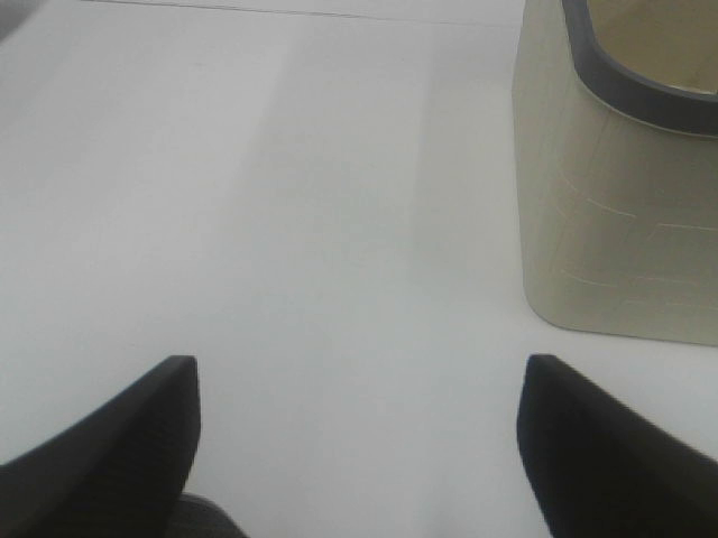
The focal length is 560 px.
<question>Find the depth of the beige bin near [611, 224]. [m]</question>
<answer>About 0.303 meters.</answer>
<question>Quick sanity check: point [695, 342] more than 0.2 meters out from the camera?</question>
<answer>Yes</answer>
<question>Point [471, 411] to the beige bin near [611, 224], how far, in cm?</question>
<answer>approx 14.3 centimeters</answer>
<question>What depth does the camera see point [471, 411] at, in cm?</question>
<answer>Maybe 35.6 centimeters.</answer>
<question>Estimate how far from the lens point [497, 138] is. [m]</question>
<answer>Roughly 0.524 meters from the viewpoint.</answer>
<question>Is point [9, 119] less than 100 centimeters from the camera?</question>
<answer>Yes</answer>
